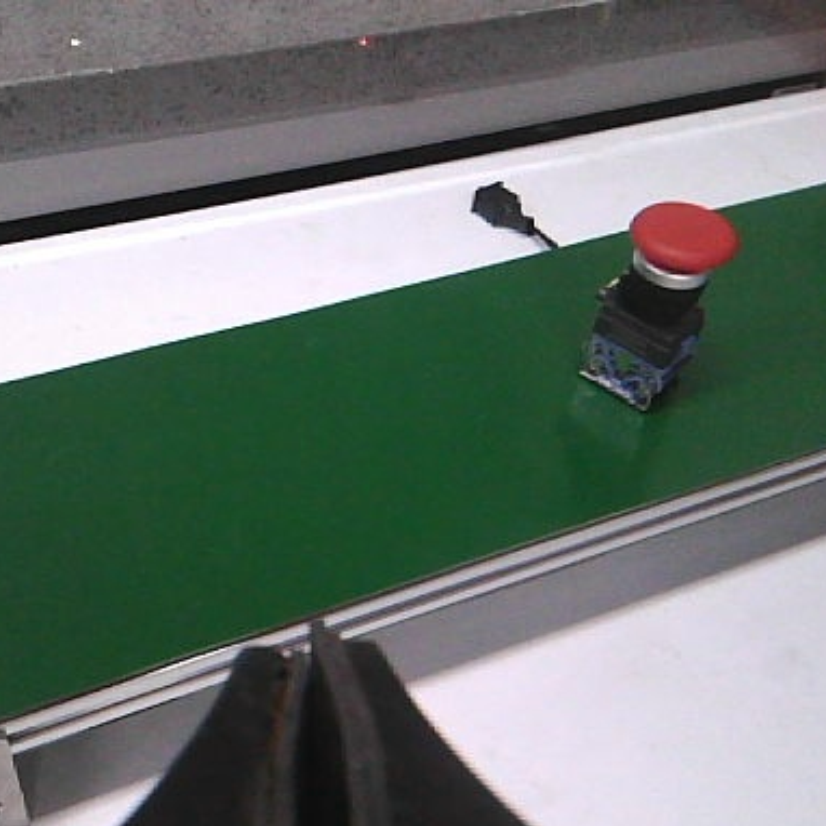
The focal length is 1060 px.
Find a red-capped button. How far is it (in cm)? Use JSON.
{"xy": [682, 236], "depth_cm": 38.0}
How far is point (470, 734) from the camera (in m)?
0.408
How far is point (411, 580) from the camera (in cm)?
37.0
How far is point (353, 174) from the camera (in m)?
0.658
